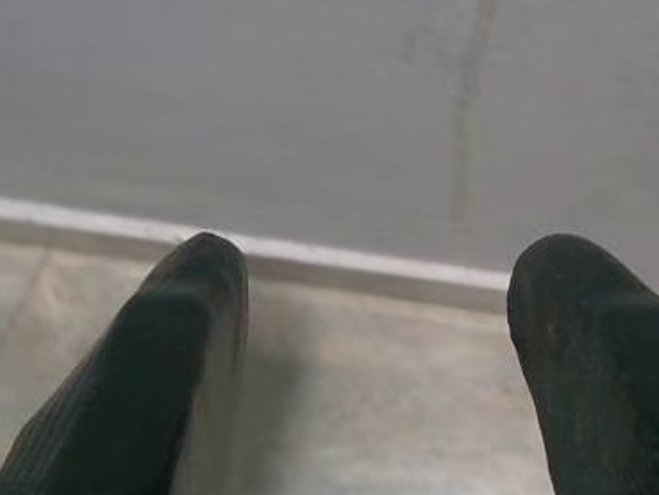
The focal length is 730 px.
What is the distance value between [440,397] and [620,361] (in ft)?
2.086

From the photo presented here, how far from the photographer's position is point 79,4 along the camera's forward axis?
0.336 m

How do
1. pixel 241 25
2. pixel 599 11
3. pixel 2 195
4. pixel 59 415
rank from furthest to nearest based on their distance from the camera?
pixel 2 195
pixel 241 25
pixel 599 11
pixel 59 415

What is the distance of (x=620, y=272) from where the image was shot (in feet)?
0.287

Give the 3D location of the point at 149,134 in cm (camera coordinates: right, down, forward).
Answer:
(-11.7, -7.3, 46.7)

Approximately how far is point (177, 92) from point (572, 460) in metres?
0.357

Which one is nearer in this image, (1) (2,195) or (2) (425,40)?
(2) (425,40)

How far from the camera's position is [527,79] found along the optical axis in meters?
0.335

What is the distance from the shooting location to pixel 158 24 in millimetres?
340

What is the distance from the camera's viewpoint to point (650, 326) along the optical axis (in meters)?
0.073

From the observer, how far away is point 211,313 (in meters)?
0.076

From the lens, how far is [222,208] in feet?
1.903

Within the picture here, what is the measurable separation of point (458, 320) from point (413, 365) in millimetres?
62

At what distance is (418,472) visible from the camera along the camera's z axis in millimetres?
671

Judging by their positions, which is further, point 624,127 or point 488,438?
point 488,438

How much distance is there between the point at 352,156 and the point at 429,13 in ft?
0.500

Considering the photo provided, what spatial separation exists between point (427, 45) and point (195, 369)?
281 mm

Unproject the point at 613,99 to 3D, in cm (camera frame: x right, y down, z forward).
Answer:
(13.3, -7.0, 34.0)

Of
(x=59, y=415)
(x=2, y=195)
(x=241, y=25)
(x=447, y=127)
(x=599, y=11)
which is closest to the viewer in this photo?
(x=59, y=415)

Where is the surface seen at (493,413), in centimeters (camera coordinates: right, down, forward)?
(15.3, 15.4, 68.1)

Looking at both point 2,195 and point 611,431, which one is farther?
point 2,195

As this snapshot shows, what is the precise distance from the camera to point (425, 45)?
0.323 meters

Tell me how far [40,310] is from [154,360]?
731mm
